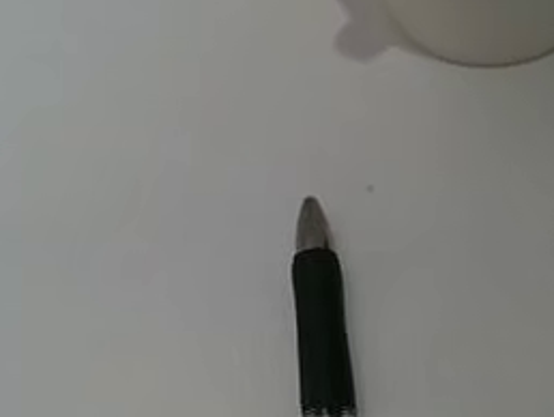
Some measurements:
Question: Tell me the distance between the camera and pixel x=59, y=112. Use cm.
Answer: 22.1 cm

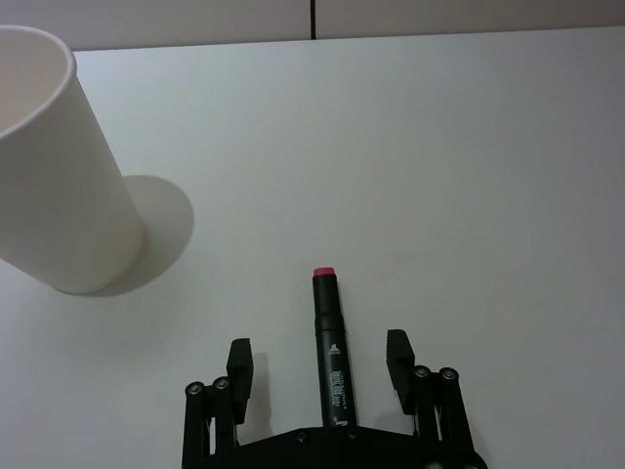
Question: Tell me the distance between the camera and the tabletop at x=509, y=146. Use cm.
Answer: 28.9 cm

